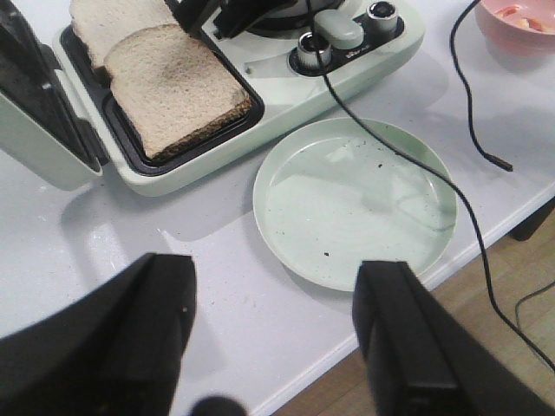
how far is the pink bowl at (506,29) from the plate at (340,203) in real life
A. 10 inches
B. 5 inches
Answer: A.
width of the plate?
A. 10 inches
B. 7 inches
Answer: B.
Depth to the pink bowl, please.
A. 11 inches
B. 4 inches
C. 7 inches
D. 18 inches
Answer: D.
